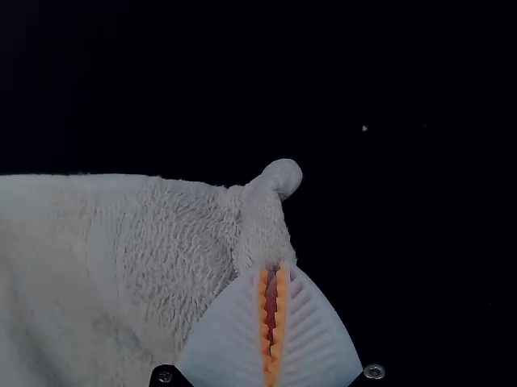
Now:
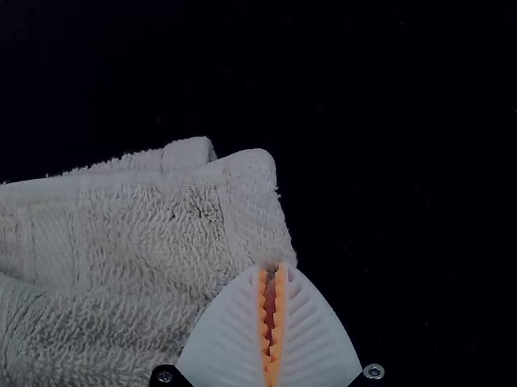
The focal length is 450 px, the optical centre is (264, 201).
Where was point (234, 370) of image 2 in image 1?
moved
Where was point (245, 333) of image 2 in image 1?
moved
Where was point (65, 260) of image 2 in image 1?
out of view
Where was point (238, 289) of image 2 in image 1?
moved
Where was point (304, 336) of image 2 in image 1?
moved
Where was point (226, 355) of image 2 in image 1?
moved
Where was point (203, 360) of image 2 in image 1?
moved
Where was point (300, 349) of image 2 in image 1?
moved
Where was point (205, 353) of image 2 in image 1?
moved
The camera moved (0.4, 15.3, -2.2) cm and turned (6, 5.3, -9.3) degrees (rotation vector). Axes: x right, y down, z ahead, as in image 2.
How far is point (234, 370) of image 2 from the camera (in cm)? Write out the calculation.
Same point in image 1: it moved, so can't triangulate
Depth ≈ 9.8 cm
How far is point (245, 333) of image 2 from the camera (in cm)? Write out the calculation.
Same point in image 1: it moved, so can't triangulate
Depth ≈ 10.6 cm
